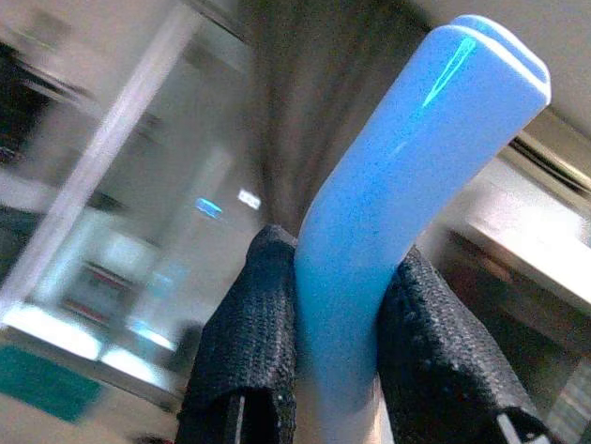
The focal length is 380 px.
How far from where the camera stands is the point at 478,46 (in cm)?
6.2

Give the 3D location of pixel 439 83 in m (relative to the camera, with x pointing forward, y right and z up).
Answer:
(0.064, 0.025, 0.024)

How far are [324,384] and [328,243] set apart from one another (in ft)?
0.10

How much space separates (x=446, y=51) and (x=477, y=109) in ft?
0.04

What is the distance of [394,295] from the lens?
0.225 feet

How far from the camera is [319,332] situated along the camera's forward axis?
0.251 feet

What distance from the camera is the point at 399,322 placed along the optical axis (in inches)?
2.52

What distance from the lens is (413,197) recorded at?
0.226ft

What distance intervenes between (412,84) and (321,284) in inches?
1.60

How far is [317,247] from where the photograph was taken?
0.07 m

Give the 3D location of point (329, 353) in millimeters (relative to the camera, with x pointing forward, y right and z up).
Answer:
(78, 7, -27)

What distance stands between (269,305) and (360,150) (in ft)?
0.11

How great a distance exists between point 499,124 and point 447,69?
1.4 centimetres

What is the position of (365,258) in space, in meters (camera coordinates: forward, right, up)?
(0.071, 0.013, -0.007)

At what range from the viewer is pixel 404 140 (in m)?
0.07

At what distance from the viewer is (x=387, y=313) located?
0.07m

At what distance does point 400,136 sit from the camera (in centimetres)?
6.6
